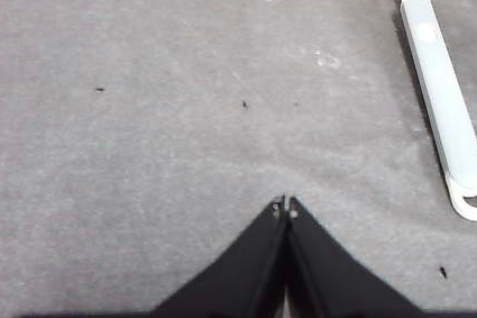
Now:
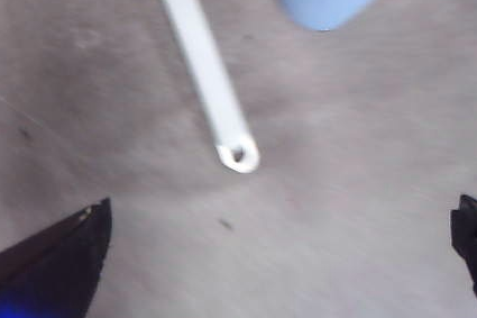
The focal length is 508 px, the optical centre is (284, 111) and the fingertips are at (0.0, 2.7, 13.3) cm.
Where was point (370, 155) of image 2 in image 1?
out of view
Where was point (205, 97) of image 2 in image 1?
[443, 132]
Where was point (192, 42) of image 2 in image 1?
[438, 80]
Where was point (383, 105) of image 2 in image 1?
out of view
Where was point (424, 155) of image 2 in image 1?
out of view
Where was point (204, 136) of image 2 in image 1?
[430, 173]
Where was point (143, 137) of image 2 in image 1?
[361, 148]
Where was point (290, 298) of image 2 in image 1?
out of view
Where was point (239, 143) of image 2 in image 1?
[476, 186]
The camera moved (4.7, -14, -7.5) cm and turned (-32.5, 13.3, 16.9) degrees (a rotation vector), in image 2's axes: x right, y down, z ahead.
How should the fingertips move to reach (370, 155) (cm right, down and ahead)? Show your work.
Match in image 1: out of view, so can't triangulate
Depth by eye ≈ 32.7 cm
Right of the camera = (x - centre x) × depth / focal length = (370 - 284) × 32.7 / 508 = 5.5 cm
Down from the camera = (y - centre y) × depth / focal length = (155 - 111) × 32.7 / 508 = 2.8 cm
From the fingertips = (right, down, depth) - fingertips = (5.5, 2.8, 32.7) - (0.0, 2.7, 13.3) = (5.5, 0.1, 19.4) cm
Between the fingers? no
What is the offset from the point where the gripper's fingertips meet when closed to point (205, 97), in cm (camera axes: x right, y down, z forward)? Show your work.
Match in image 1: (443, 132)
Lens distortion: small
Corrected for the turn = (443, 132) rotated by (32.5, -13.3, -16.9) degrees = (287, -213)
Shift in y = -213 - 97 = -310 px
Pixels from centre = -213 - 111 = -324 px
Depth = (focal length × move down - pixels from centre × move ahead) / shift = (508 × (-14) - (-324) × (-7.5)) / (-310) = (-7112 - 2430) / (-310) = -9542 / (-310) = 30.8 cm
Right of the camera = (x - centre x) × depth / focal length = (205 - 284) × 30.8 / 508 = -4.8 cm
Down from the camera = (y - centre y) × depth / focal length = (97 - 111) × 30.8 / 508 = -0.8 cm
From the fingertips = (right, down, depth) - fingertips = (-4.8, -0.8, 30.8) - (0.0, 2.7, 13.3) = (-4.8, -3.5, 17.5) cm
Between the fingers? no
